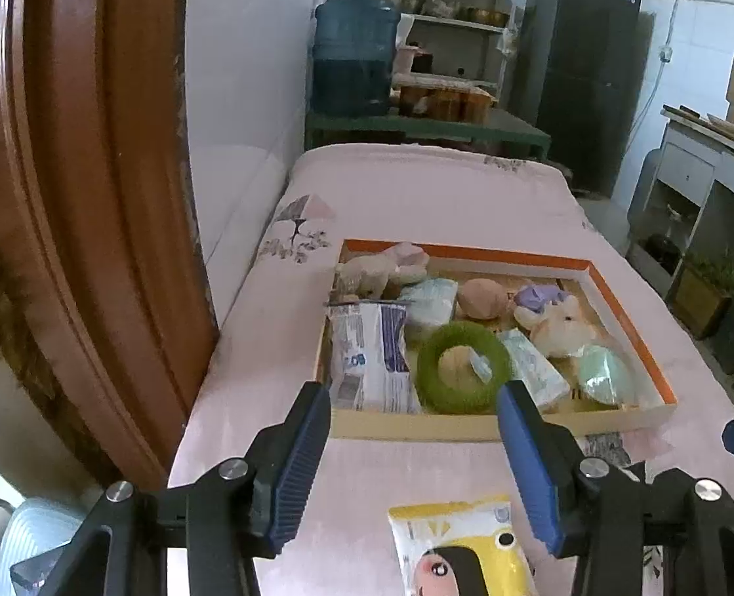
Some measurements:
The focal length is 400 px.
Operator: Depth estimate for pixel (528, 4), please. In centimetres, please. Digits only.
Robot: 184.4
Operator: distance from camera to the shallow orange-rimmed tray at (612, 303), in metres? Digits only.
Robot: 0.376
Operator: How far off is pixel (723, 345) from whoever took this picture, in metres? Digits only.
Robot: 1.008
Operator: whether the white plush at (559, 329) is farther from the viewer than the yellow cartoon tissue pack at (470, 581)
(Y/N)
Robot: Y
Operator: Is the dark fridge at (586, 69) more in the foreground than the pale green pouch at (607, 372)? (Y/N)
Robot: N
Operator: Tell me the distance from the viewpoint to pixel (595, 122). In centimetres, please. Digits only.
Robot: 200.9
